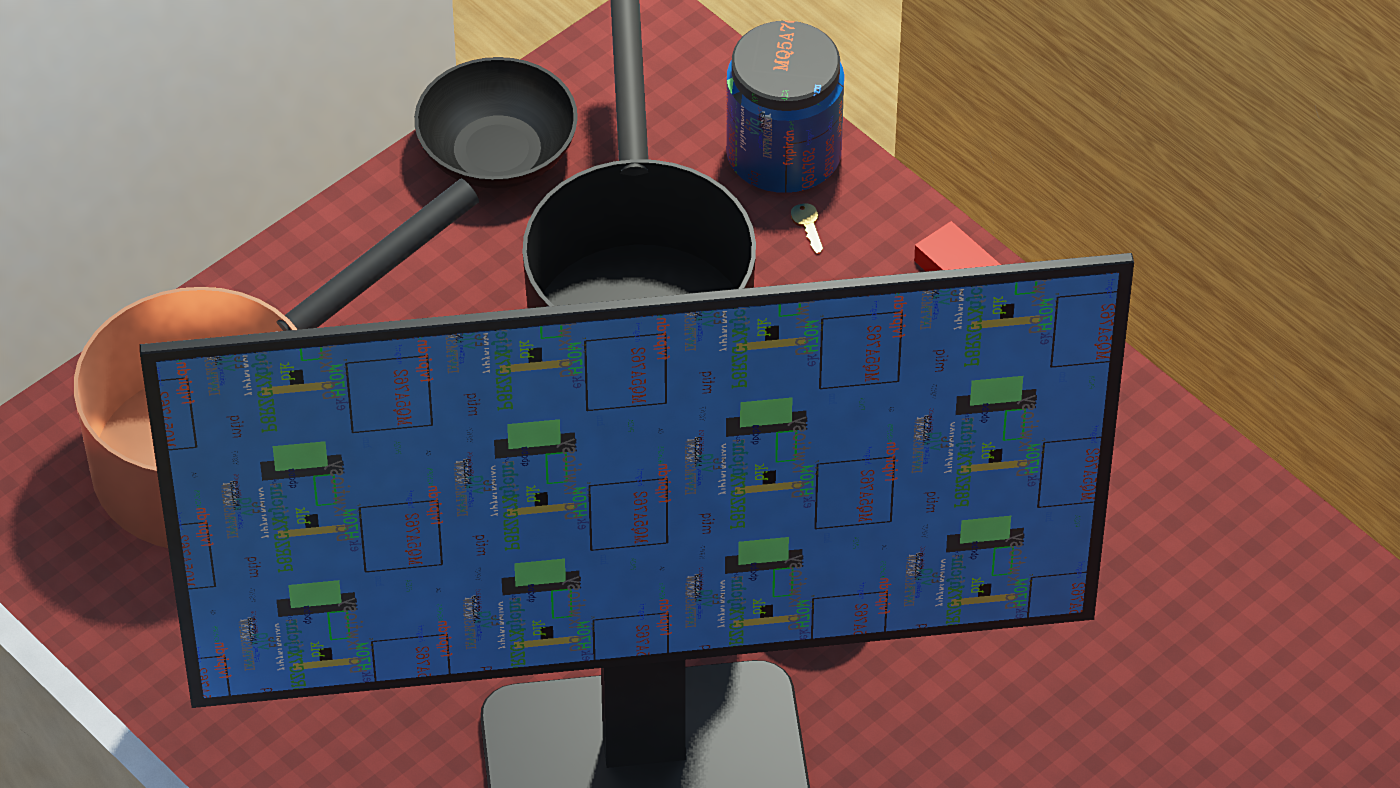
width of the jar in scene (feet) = 0.3
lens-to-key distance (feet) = 11.8
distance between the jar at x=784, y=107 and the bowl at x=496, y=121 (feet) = 0.8
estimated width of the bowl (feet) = 0.4
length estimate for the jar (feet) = 0.4
